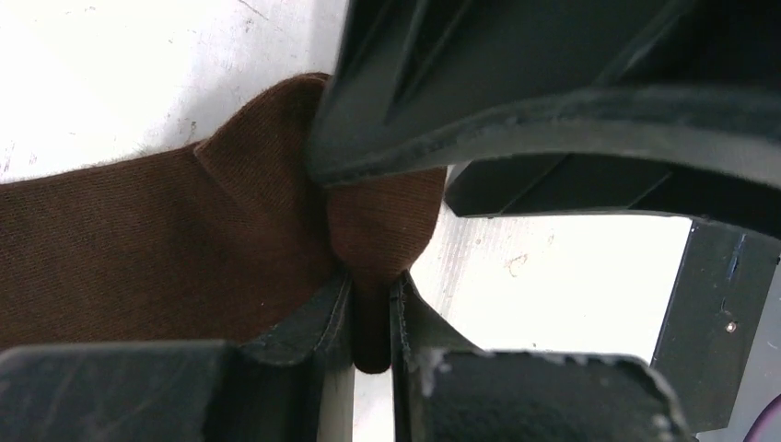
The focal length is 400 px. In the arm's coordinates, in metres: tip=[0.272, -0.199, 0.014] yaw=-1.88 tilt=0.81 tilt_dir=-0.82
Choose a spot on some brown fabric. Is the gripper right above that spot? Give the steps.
Brown fabric: at (174, 244)
Spot straight below the gripper: (365, 265)
Offset right in the picture ~ -0.065 m
Offset up in the picture ~ 0.016 m
Picture right, in the arm's axes = (cos(yaw), sin(yaw)) = (cos(-1.88), sin(-1.88)) = (-0.304, -0.953)
Picture up, in the arm's axes = (-sin(yaw), cos(yaw)) = (0.953, -0.304)
Move = offset right * picture right + offset up * picture up = -0.065 * (-0.304, -0.953) + 0.016 * (0.953, -0.304) = (0.035, 0.057) m
Goal = tip + move = (0.272, -0.199) + (0.035, 0.057) = (0.307, -0.142) m
Distance to move = sqrt(0.035**2 + 0.057**2) = 0.067 m
Lined up (within 0.02 m)? 0.067 >= 0.02, so no
